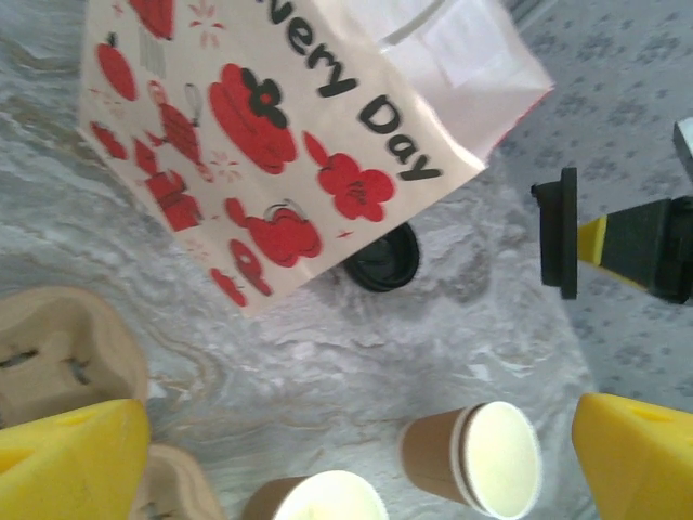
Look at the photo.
Q: From the middle of the image, which direction, right or left, should a sideways sweep go so that it reaches the border having never met the brown pulp cup carrier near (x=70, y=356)?
A: right
Q: If someone meant to list the black lid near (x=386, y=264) and the brown pulp cup carrier from right to left but mistakenly went left to right, which would they name first, the brown pulp cup carrier or the black lid?
A: the brown pulp cup carrier
Q: Tearing strips off a print of this image starting at its top, which of the black lid or the brown pulp cup carrier is torn away first?
A: the black lid
Q: Which of the black lid or the brown pulp cup carrier could a straight wire from the camera reach using the shorter length?
A: the brown pulp cup carrier
Q: If you convert top-origin pixel y to y-up coordinates using y' = height - y, which has the smaller y', the brown pulp cup carrier or the black lid?
A: the brown pulp cup carrier
